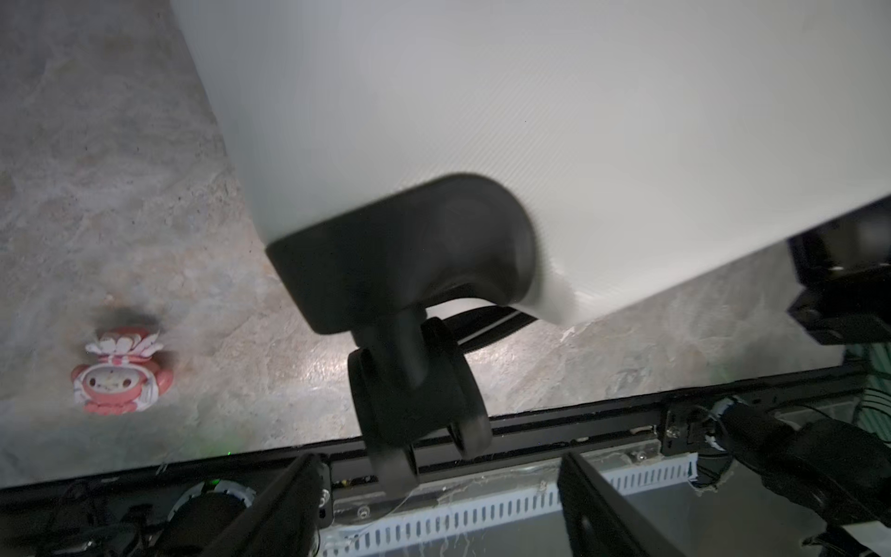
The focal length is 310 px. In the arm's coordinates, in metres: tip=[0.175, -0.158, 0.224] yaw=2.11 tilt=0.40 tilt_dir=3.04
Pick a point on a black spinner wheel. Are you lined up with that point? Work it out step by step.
Black spinner wheel: pixel (414, 410)
Going straight down, the gripper lands at: (434, 438)
Gap right in the picture ≈ -0.007 m
Gap up in the picture ≈ 0.009 m
Picture right, in the arm's axes = (cos(yaw), sin(yaw)) = (cos(2.11), sin(2.11)) = (-0.513, 0.858)
Picture up, in the arm's axes = (-sin(yaw), cos(yaw)) = (-0.858, -0.513)
Move = gap right × picture right + gap up × picture up = -0.007 × (-0.513, 0.858) + 0.009 × (-0.858, -0.513) = (-0.004, -0.011) m
New position = tip + move = (0.175, -0.158) + (-0.004, -0.011) = (0.171, -0.169) m
Length of the move = √((-0.004)² + (-0.011)²) = 0.012 m
Lined up (within 0.02 m)? 0.012 < 0.02, so yes
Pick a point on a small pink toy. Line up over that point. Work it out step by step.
Small pink toy: pixel (117, 381)
Going straight down, the gripper lands at: (434, 438)
Gap right in the picture ≈ -0.196 m
Gap up in the picture ≈ -0.036 m (measured parallel to the ground, though from here the point appears above the landing spot)
Picture right, in the arm's axes = (cos(yaw), sin(yaw)) = (cos(2.11), sin(2.11)) = (-0.513, 0.858)
Picture up, in the arm's axes = (-sin(yaw), cos(yaw)) = (-0.858, -0.513)
Move = gap right × picture right + gap up × picture up = -0.196 × (-0.513, 0.858) + (-0.036) × (-0.858, -0.513) = (0.131, -0.150) m
New position = tip + move = (0.175, -0.158) + (0.131, -0.150) = (0.306, -0.308) m
Length of the move = √(0.131² + (-0.150)²) = 0.199 m
Already lined up (within 0.02 m)? 0.199 ≥ 0.02, so no
